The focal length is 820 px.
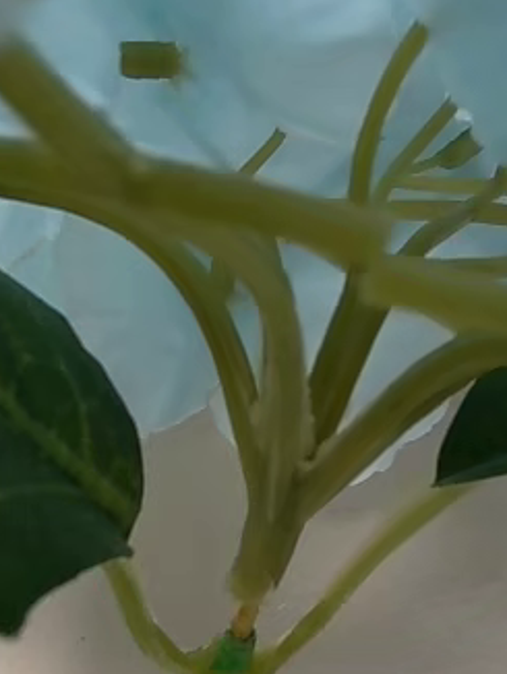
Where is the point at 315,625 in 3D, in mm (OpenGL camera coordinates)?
(9, -43, -118)

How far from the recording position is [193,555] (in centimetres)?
11.9

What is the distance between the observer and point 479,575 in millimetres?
118

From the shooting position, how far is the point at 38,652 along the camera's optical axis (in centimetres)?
11.9

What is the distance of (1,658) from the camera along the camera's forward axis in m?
0.119

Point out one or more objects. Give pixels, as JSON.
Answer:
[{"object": "blue hydrangea", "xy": [352, 27]}]

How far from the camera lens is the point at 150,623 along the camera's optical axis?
0.118 metres

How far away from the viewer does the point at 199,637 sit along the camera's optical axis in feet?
0.387

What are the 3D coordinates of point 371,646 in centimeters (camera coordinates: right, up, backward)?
(1.8, -4.6, -11.8)

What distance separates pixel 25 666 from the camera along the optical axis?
11.9cm

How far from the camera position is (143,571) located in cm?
11.9
